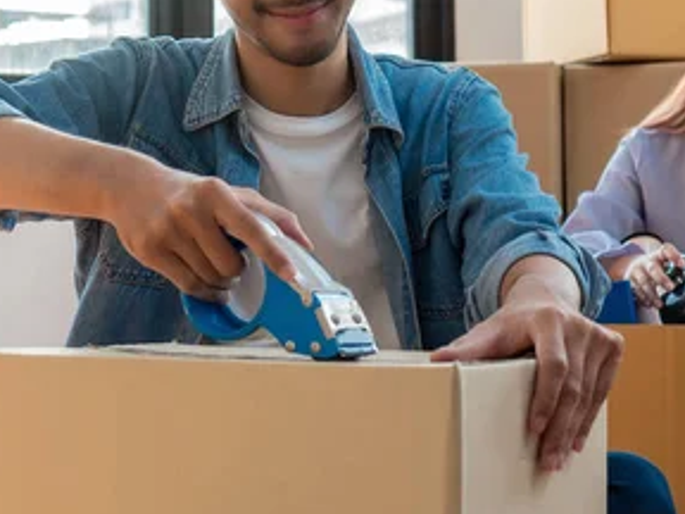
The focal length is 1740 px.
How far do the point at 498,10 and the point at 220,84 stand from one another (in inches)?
102

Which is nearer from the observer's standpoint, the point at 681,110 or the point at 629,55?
the point at 681,110

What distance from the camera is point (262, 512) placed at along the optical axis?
0.91 meters

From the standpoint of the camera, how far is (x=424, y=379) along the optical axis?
865 millimetres

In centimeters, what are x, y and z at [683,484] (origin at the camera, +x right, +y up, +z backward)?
(43, -29, -220)

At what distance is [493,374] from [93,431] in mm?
223

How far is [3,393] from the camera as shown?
99 cm

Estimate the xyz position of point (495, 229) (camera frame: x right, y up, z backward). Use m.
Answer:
(0.11, 0.02, -1.23)

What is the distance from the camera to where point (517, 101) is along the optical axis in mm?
3054

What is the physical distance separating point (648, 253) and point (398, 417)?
4.90ft

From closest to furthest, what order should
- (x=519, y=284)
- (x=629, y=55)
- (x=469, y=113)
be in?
(x=519, y=284) → (x=469, y=113) → (x=629, y=55)

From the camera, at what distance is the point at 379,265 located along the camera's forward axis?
51.8 inches

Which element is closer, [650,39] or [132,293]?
[132,293]

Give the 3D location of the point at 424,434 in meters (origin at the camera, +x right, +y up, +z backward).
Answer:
(0.04, -0.09, -0.87)

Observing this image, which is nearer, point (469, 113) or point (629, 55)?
point (469, 113)

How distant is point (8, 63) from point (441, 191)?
246cm

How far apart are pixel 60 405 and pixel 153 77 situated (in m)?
0.42

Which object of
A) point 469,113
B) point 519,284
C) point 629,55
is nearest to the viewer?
point 519,284

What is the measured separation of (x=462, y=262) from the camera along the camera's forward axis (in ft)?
4.25

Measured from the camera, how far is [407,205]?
1.33 meters

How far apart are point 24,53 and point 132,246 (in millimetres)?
2721

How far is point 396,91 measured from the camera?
4.52 feet

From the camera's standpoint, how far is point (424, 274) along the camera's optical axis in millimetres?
1325
